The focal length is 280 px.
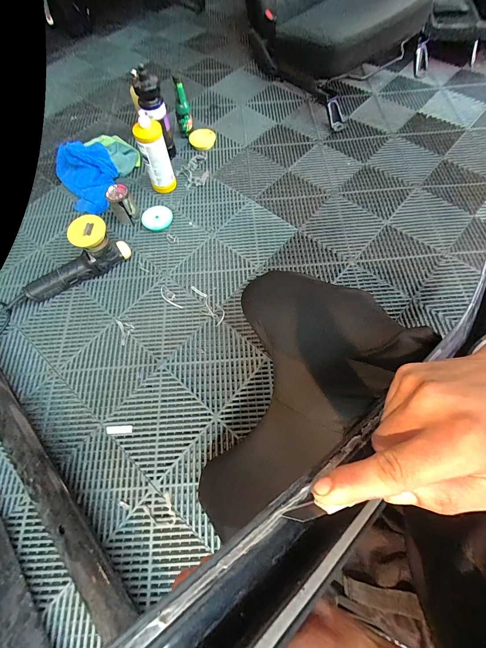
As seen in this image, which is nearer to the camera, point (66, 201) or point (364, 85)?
point (66, 201)

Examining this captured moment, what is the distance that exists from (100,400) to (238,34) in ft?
5.28

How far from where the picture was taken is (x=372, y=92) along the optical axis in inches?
45.40

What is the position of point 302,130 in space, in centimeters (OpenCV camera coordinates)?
(22.3, -72.1, 106.4)

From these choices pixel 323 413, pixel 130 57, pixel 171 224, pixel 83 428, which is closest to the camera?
pixel 323 413

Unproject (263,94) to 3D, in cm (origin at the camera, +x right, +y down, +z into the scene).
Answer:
(8.2, -94.2, 116.9)

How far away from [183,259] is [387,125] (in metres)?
0.91

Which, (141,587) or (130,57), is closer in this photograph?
(141,587)

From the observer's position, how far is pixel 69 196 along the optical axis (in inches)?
38.95

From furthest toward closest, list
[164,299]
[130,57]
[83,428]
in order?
[130,57], [164,299], [83,428]

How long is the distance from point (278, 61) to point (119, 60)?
2.595ft

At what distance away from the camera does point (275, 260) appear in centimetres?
86.7

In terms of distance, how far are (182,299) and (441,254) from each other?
769 mm

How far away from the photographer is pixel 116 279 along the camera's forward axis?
859mm

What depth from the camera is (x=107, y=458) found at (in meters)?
0.66

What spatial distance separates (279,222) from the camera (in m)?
0.92

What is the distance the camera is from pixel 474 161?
3.162 feet

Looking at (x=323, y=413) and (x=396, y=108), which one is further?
(x=396, y=108)

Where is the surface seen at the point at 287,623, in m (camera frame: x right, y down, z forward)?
(0.020, 0.134, 0.127)

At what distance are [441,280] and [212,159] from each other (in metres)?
0.86

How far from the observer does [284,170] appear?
1010 mm

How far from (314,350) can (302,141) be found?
3.116ft

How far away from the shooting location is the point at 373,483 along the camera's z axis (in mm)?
158
